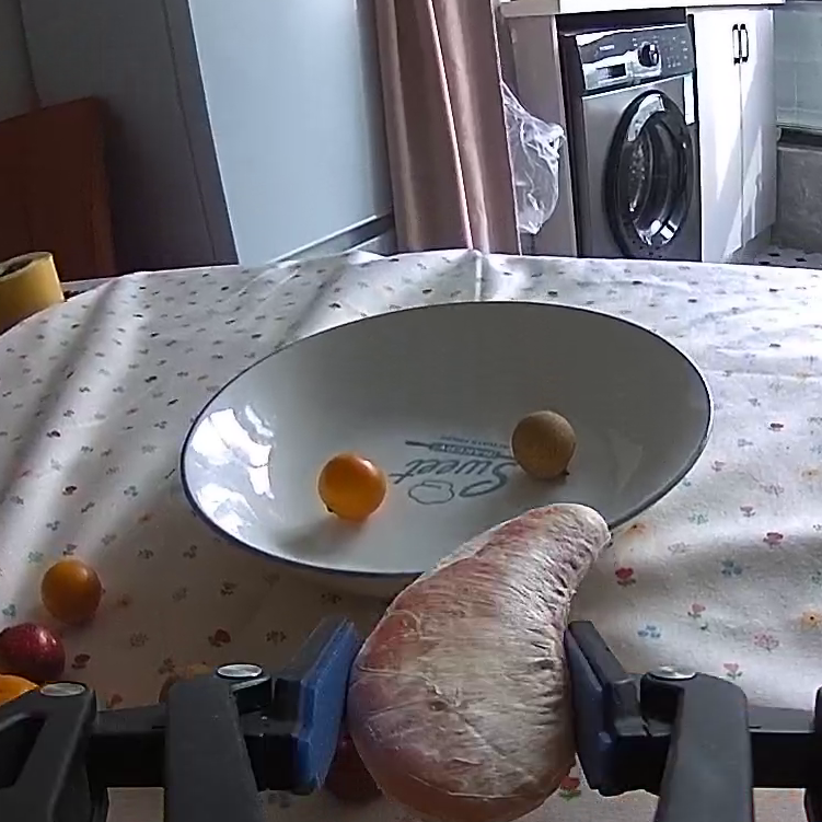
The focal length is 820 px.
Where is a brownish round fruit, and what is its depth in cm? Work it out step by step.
Position in the image: (542, 443)
Opposite edges: (531, 476), (555, 413)
Apparent span = sqrt((555 - 531)^2 + (476 - 413)^2) = 67 px
Actual span ≈ 2.7 cm
Depth = focal length * actual span / apparent span = 820 * 2.7 / 67 = 33.0 cm
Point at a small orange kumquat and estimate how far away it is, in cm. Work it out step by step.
Position in the image: (351, 485)
Opposite edges: (322, 468), (379, 507)
Apparent span = sqrt((379 - 322)^2 + (507 - 468)^2) = 69 px
Actual span ≈ 2.7 cm
Depth = focal length * actual span / apparent span = 820 * 2.7 / 69 = 32.1 cm
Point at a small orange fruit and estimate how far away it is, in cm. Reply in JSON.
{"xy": [69, 589], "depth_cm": 28.1}
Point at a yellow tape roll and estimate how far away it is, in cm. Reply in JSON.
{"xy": [12, 290], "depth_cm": 58.5}
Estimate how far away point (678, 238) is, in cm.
211.7
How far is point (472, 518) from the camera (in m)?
0.31
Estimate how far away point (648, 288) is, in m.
0.52
